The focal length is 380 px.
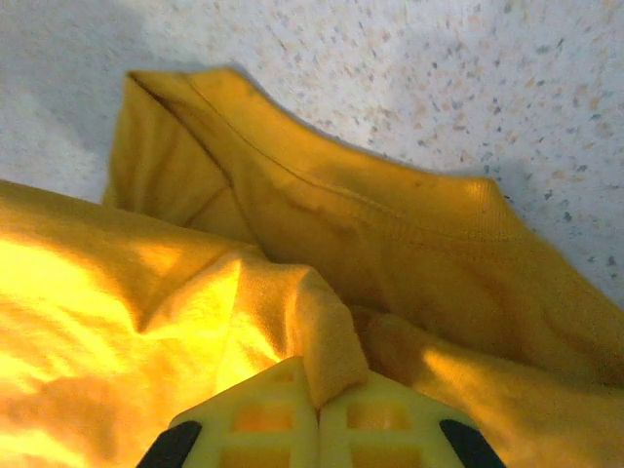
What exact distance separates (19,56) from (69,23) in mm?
66

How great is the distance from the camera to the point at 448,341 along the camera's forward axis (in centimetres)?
12.4

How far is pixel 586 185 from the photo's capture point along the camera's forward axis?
0.12m

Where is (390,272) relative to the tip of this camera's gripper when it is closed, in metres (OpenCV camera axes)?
(0.026, -0.022, 0.043)

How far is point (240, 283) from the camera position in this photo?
0.11m

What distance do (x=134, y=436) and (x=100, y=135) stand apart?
0.576 feet

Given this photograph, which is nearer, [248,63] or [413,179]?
[413,179]

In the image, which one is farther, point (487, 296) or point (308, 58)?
point (308, 58)

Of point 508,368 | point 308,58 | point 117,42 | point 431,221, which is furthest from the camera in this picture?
point 117,42

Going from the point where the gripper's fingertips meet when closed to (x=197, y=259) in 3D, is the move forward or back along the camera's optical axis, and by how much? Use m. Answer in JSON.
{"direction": "forward", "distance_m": 0.039}

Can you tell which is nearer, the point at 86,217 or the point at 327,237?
the point at 86,217

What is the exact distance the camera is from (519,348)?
0.12 metres

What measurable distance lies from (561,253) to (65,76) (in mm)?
311

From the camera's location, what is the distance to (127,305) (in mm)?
126

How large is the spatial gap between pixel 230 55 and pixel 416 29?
0.09m

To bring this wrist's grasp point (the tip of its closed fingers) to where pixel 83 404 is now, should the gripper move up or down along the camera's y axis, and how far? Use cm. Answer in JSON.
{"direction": "down", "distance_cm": 3.5}

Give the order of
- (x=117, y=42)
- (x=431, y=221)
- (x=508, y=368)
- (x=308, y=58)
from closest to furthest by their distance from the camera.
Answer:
(x=508, y=368) → (x=431, y=221) → (x=308, y=58) → (x=117, y=42)

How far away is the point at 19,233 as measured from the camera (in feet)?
0.39

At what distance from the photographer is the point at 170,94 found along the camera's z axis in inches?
7.63

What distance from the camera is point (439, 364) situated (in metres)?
0.11

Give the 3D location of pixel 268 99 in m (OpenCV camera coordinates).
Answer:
(-0.021, -0.064, 0.176)

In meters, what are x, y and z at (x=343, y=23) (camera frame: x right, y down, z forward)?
(0.013, -0.092, 0.163)

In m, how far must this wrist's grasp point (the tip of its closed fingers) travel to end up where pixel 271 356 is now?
0.02

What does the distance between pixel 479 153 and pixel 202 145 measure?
0.414 ft

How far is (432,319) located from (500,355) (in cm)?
2.3

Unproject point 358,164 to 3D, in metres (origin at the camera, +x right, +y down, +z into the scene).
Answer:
(0.018, -0.029, 0.150)

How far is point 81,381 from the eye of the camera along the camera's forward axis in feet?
0.52
